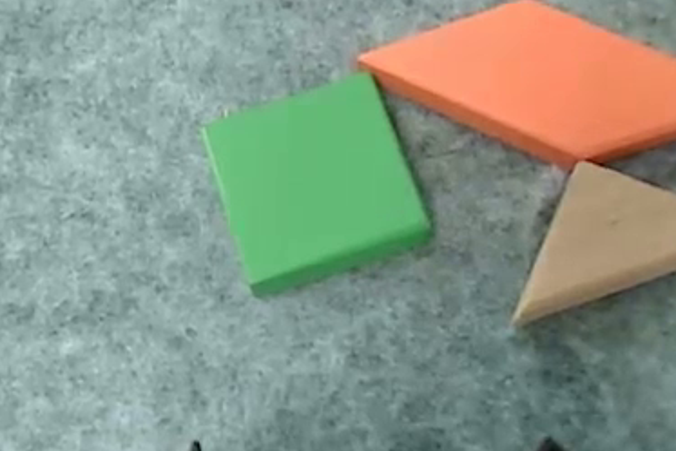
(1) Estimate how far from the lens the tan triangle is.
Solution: The depth is 13.7 centimetres.
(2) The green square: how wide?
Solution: Probably around 3.3 centimetres.
